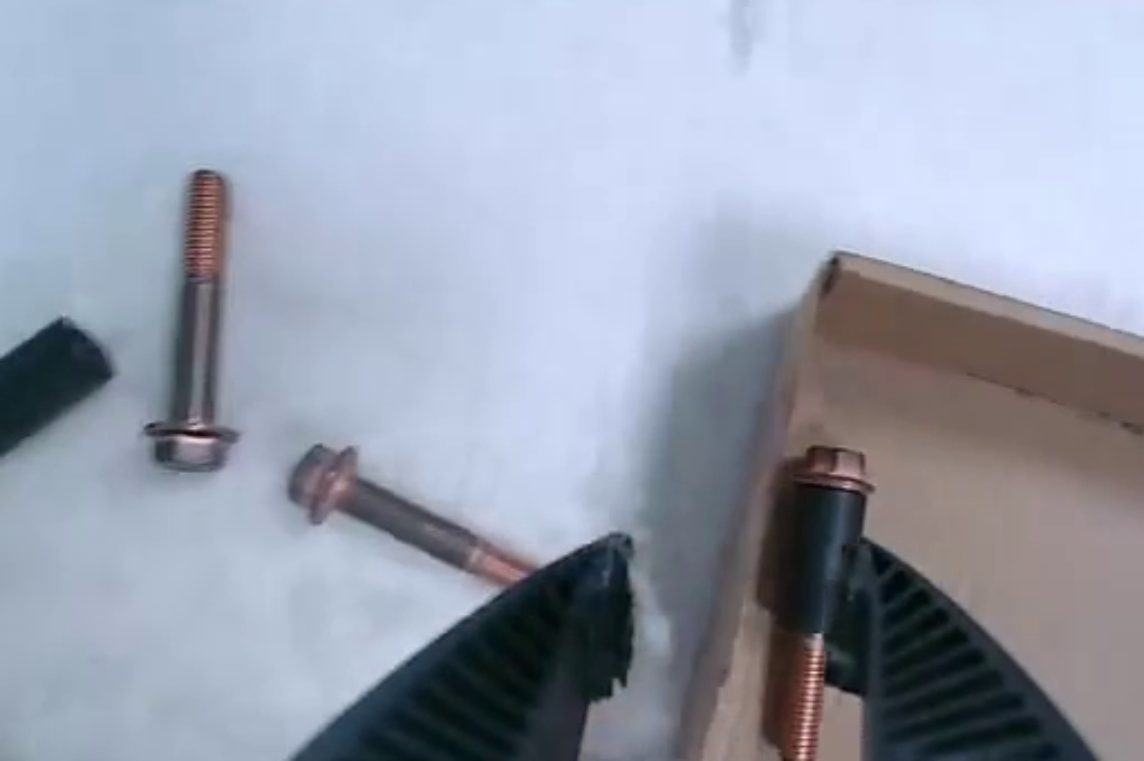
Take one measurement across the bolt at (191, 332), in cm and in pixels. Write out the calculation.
Real size ≈ 7.0 cm
Edge pixels: (191, 177), (191, 471)
Size in the image = 471 − 177 = 294 px
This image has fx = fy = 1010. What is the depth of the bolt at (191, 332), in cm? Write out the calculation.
Depth = focal length × real size ÷ size in the image = 1010 × 7.0 ÷ 294 = 24.0 cm
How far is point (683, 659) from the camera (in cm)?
24.3
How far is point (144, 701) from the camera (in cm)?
23.3
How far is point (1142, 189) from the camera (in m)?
0.266
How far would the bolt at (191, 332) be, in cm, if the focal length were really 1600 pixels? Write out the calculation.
Depth = focal length × real size ÷ size in the image = 1600 × 7.0 ÷ 294 = 38.1 cm
